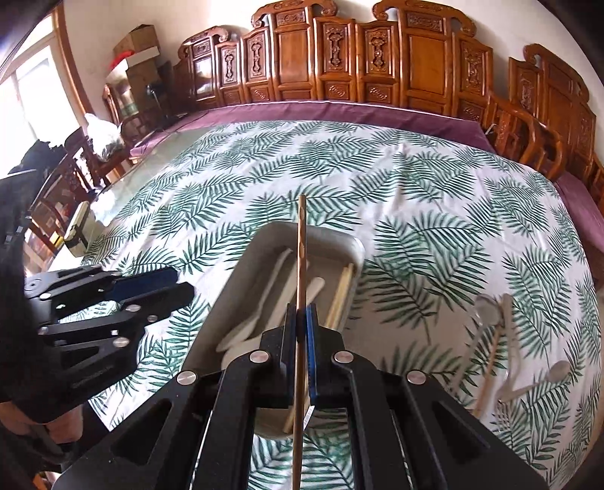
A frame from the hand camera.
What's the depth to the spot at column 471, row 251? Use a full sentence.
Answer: The depth of the spot at column 471, row 251 is 26.2 cm.
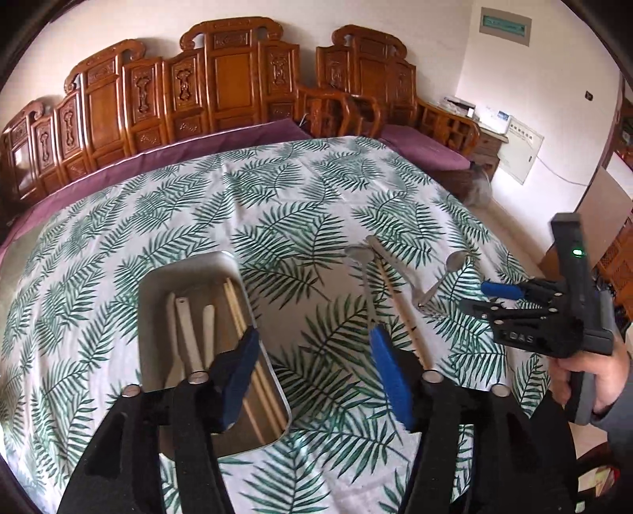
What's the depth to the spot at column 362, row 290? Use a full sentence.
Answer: The depth of the spot at column 362, row 290 is 31.1 cm.
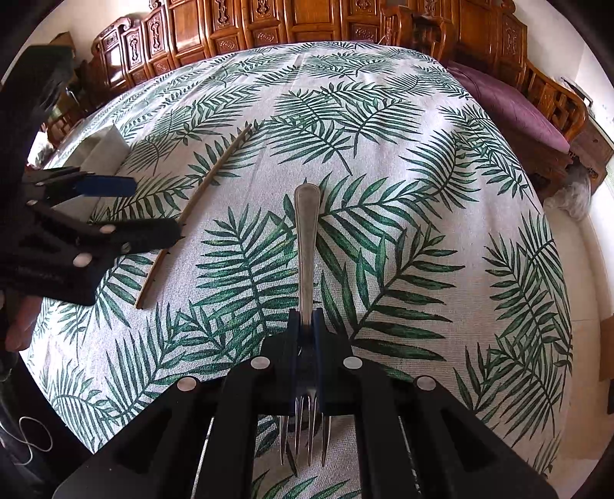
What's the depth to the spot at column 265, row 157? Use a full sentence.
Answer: The depth of the spot at column 265, row 157 is 19.5 cm.
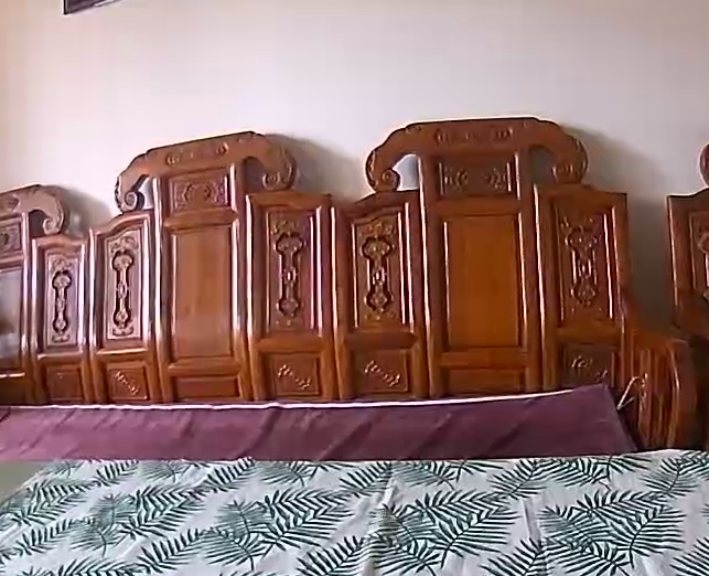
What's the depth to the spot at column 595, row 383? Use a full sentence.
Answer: The depth of the spot at column 595, row 383 is 149.4 cm.
